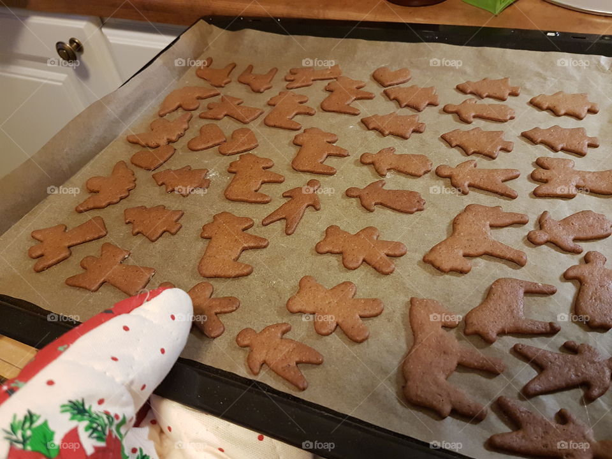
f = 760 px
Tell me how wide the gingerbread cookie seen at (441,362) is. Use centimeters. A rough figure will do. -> Around 5 centimeters across.
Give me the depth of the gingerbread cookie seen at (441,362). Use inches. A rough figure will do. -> 16 inches, roughly.
